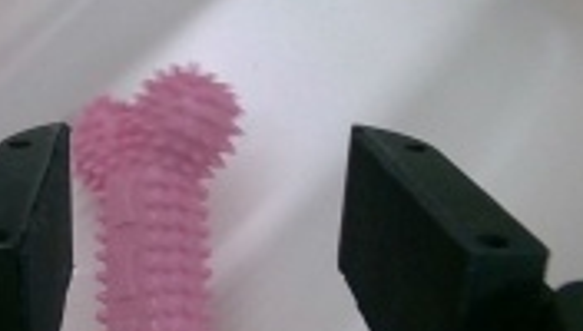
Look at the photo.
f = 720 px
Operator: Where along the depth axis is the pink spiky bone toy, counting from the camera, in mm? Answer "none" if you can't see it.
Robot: 200 mm
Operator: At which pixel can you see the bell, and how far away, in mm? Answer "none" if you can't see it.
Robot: none
